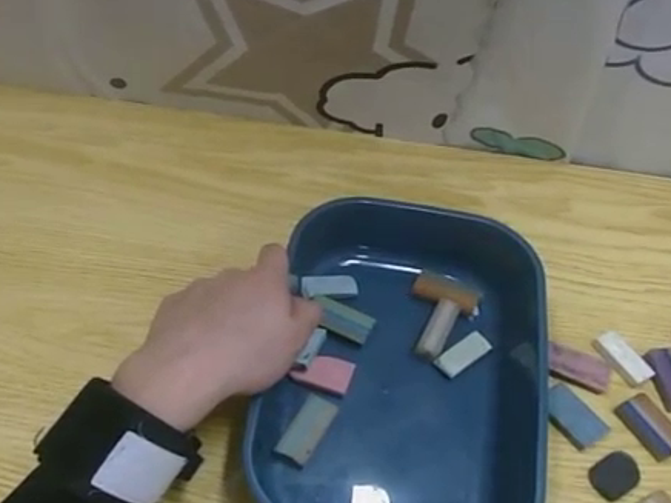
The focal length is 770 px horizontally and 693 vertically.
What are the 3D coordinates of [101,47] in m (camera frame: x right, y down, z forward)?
(-0.182, -0.176, 0.582)

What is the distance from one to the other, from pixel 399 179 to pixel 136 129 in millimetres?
222

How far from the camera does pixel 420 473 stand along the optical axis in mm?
474

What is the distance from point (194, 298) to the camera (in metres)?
0.438

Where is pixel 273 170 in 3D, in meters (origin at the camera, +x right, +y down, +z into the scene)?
(-0.050, -0.072, 0.611)

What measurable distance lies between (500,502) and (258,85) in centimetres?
37.2

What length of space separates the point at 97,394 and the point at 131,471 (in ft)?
0.151

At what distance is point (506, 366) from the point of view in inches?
20.57

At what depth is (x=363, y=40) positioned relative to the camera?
542 millimetres

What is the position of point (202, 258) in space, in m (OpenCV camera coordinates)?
(-0.098, 0.005, 0.552)

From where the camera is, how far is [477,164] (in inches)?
25.32

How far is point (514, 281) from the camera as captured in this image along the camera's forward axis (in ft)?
1.701

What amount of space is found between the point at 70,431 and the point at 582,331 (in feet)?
1.178

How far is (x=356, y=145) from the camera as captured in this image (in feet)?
2.083

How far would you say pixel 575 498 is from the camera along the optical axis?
0.488 meters

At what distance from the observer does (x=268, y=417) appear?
477 millimetres
